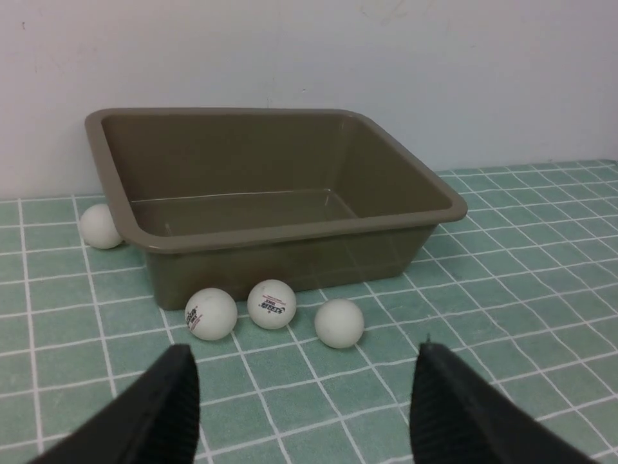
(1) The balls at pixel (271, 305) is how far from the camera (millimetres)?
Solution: 451 mm.
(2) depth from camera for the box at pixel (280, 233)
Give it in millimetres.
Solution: About 428 mm.
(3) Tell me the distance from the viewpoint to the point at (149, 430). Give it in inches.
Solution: About 3.3 in from the camera.
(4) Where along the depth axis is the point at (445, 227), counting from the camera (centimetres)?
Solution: Depth: 67.1 cm.
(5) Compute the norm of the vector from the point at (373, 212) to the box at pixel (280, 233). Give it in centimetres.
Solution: Just about 21.0 cm.
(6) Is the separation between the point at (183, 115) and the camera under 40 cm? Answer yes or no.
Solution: no
